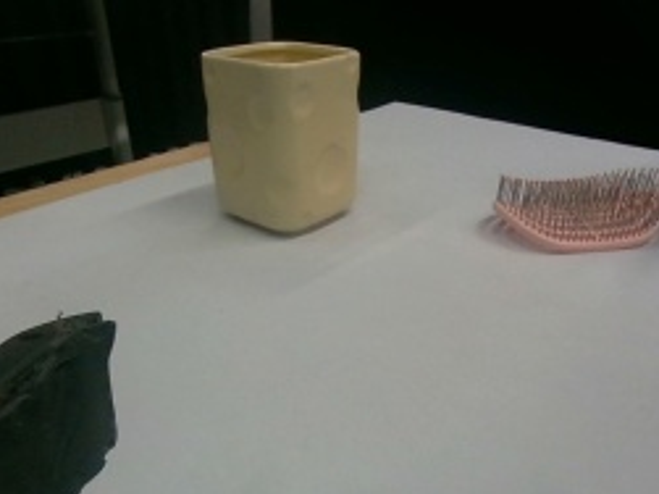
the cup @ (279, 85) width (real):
9.8 centimeters.
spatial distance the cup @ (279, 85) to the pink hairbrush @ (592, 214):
22.6 centimeters.
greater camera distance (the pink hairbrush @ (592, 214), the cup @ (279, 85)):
The pink hairbrush.
